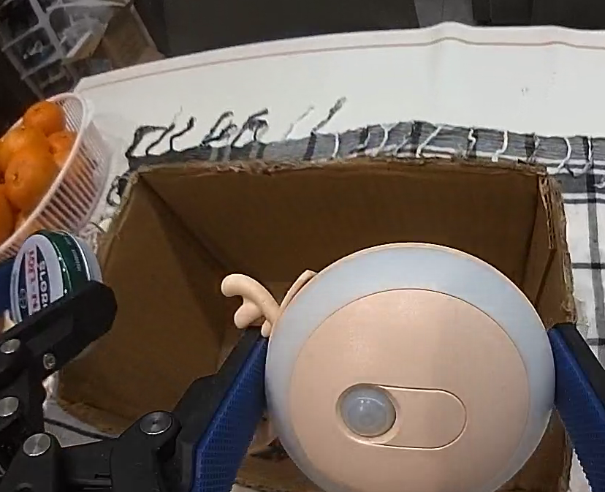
1. Which has more distance from the camera: the spot at [271, 80] or the spot at [451, 387]?
the spot at [271, 80]
2. Camera distance of the spot at [63, 69] in meters? Round it.
about 1.53 m
3. How far into the scene is the spot at [473, 210], counting from the camera in meters? Round it.
about 0.21 m
